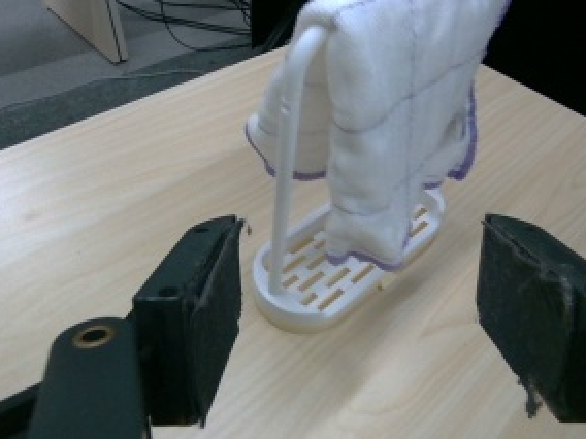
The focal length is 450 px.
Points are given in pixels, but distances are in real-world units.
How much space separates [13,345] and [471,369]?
0.28 m

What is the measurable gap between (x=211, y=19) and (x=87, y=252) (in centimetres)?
173.4

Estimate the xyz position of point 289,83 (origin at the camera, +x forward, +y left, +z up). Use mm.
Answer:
(180, 1, 55)

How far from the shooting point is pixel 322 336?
0.938ft

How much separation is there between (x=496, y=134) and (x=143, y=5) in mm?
1792

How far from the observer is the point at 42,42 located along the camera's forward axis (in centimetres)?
165.0

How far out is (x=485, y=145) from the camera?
0.43 meters

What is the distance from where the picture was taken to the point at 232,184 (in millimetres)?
371

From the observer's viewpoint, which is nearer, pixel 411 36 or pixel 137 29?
pixel 411 36

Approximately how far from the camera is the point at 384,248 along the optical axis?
8.53 inches

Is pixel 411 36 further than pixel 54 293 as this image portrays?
No

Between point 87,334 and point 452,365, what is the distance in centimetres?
25.7

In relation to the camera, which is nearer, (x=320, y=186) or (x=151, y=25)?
(x=320, y=186)

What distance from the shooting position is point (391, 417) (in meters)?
0.26

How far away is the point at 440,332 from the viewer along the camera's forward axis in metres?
0.29

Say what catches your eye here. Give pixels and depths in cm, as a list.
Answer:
- cloth [393,91]: 18.5 cm

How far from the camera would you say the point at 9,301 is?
0.29 meters

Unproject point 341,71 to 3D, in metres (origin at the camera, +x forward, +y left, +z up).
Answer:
(0.172, -0.019, 0.057)
